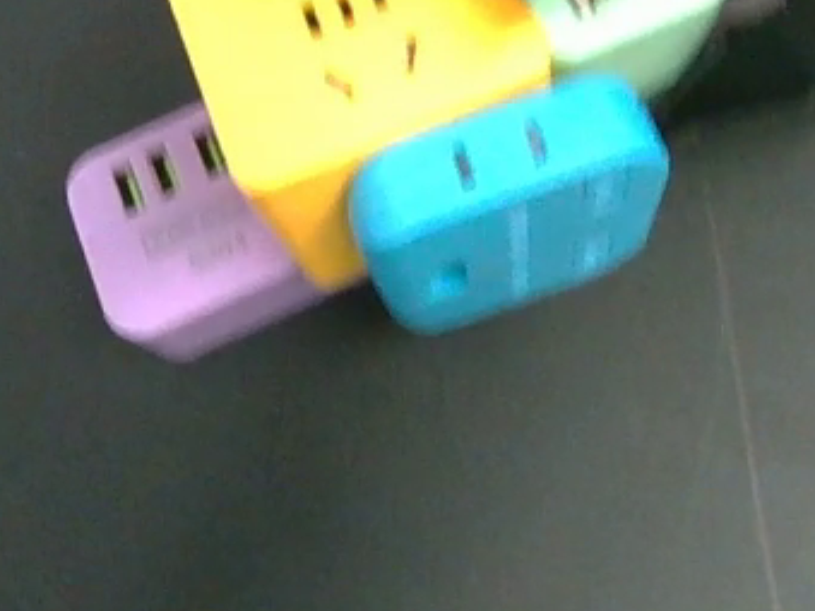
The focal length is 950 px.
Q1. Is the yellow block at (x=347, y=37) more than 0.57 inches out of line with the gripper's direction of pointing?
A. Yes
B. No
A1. A.

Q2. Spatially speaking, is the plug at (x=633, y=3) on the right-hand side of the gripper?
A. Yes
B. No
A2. A.

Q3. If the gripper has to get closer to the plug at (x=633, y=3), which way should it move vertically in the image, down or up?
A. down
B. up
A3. B.

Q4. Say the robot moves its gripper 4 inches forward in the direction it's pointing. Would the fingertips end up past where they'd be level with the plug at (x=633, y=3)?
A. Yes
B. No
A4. A.

